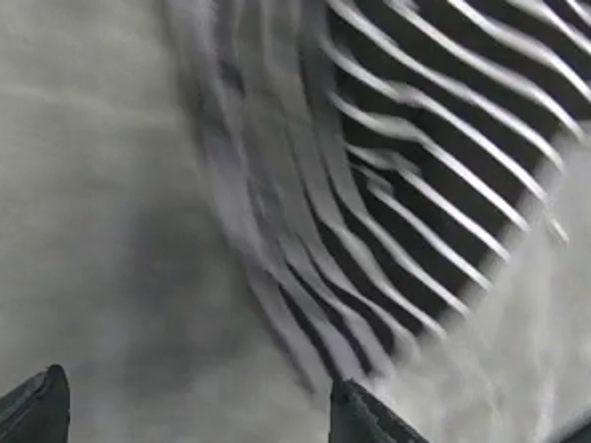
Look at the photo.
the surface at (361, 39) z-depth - 241 mm
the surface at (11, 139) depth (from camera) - 194 mm
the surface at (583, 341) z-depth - 297 mm
